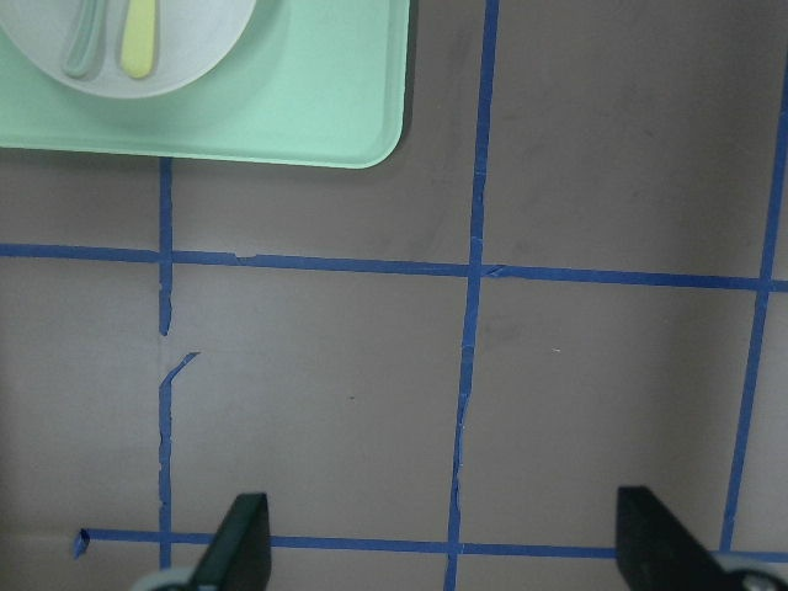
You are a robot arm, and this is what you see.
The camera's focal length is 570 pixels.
Operator: In the left-right direction, how far is the spoon located at 138,49 from the fingers?
[1] left: 20.5 cm
[2] right: 20.5 cm
Robot: 1
Operator: In the left-right direction, how far is the plate located at 198,30 from the fingers?
[1] left: 16.1 cm
[2] right: 16.1 cm
Robot: 1
Operator: Say the depth of the spoon located at 138,49.
[1] 128.0 cm
[2] 73.3 cm
[3] 42.0 cm
Robot: 3
Operator: In the wrist-mounted camera's frame, is an up or a down shift needed to point at the spoon located at 138,49?
[1] down
[2] up
Robot: 2
